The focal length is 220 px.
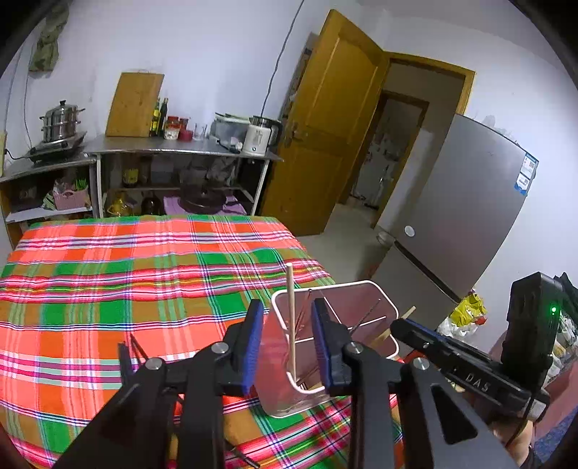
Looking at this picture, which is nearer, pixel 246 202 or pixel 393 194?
pixel 246 202

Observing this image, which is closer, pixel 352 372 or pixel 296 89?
pixel 352 372

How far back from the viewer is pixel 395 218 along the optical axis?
2.711 metres

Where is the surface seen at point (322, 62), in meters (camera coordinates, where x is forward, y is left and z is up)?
(1.089, -0.243, 1.244)

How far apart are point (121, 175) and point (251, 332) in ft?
4.883

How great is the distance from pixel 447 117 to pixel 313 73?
193.6cm

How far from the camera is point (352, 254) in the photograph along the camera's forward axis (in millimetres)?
2146

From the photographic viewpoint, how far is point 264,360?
0.224 metres

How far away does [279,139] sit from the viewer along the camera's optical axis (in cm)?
137.0

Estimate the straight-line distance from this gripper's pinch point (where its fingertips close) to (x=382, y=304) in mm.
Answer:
177

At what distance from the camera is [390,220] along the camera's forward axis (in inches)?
109.62

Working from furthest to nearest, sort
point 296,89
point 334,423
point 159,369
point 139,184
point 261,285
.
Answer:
point 296,89
point 139,184
point 261,285
point 334,423
point 159,369

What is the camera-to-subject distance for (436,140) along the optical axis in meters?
2.009

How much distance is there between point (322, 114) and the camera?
1381mm

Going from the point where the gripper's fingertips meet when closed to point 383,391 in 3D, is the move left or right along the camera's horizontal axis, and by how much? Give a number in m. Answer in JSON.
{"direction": "right", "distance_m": 0.030}

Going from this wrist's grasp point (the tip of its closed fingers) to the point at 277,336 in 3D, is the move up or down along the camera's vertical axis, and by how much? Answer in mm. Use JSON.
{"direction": "down", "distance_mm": 44}

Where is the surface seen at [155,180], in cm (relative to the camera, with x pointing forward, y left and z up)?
(124.4, 86.1, 44.9)

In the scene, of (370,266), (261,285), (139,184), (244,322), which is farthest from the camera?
(370,266)

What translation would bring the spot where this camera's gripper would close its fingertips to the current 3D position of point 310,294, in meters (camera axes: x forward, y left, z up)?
(0.101, -0.026, -0.014)

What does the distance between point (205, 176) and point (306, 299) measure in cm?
144.3

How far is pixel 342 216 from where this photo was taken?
296.0 cm

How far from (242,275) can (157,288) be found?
0.511 feet

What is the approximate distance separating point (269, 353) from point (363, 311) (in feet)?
0.460

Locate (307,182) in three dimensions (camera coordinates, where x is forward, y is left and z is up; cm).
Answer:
(171.8, -17.2, 52.6)

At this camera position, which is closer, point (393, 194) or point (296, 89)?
point (296, 89)

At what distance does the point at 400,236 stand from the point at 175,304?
1071mm

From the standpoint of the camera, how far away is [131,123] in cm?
96.9
